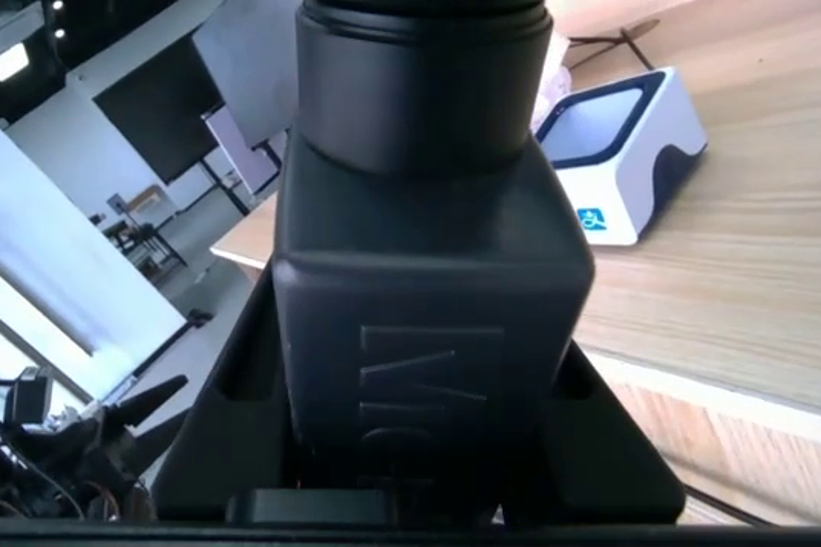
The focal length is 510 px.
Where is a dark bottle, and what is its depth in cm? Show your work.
Location: (434, 271)
Endpoints: (276, 231), (581, 231)
Size in pixels = 581 - 276 = 305 px
Physical size: about 3.6 cm
Distance from the camera = focal length * physical size / size in pixels = 510 * 3.6 / 305 = 6.0 cm
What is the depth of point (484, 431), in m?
0.07
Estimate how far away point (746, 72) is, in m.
0.40
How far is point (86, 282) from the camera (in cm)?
378.8
